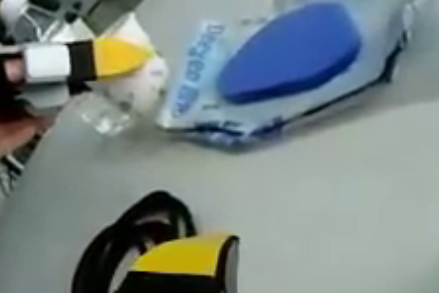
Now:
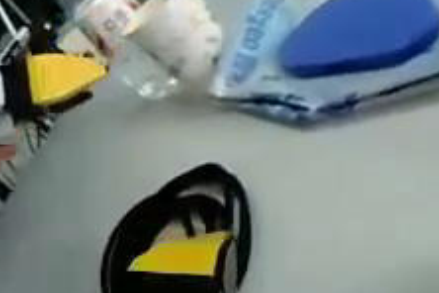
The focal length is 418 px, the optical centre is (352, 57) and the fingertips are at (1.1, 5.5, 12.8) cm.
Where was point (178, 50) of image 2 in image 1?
[128, 85]
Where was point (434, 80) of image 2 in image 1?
[350, 98]
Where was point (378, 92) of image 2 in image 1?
[302, 113]
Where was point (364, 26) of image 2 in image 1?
[293, 51]
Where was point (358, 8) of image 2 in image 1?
[288, 34]
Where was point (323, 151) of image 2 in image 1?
[257, 173]
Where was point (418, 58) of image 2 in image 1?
[337, 78]
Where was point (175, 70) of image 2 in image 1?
[126, 105]
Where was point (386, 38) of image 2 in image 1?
[311, 61]
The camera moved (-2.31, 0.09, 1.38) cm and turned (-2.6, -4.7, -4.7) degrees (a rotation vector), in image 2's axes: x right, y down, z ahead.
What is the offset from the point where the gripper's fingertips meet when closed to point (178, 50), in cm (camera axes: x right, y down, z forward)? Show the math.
Match in image 1: (128, 85)
Lens distortion: too large to triangulate
Depth ≈ 28.7 cm
Right of the camera ≈ -12.7 cm
Down from the camera ≈ -0.5 cm
Offset = (right, down, depth) − fingertips = (-12.7, -0.5, 28.7) − (1.1, 5.5, 12.8) = (-13.8, -6.0, 15.9) cm
Between the fingers? no
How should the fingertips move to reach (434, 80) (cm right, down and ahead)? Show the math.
Match in image 1: (350, 98)
Lens distortion: small
With the camera's turn undone = (350, 98) rotated by (2.6, 4.7, 4.7) degrees = (382, 80)
Parallax in x = 382 − 434 = -52 px
Pixels from centre = 382 − 352 = 30 px
Depth = (focal length × move right − pixels from centre × move ahead) ÷ parallax = (418 × (-2.31) − 30 × 1.38) ÷ (-52) = (-965.58 − 41.4) ÷ (-52) = -1006.98 ÷ (-52) = 19.4 cm
Right of the camera = (x − centre x) × depth ÷ focal length = (434 − 352) × 19.4 ÷ 418 = 3.8 cm
Down from the camera = (y − centre y) × depth ÷ focal length = (80 − 57) × 19.4 ÷ 418 = 1.1 cm
Offset = (right, down, depth) − fingertips = (3.8, 1.1, 19.4) − (1.1, 5.5, 12.8) = (2.7, -4.4, 6.6) cm
Between the fingers? no
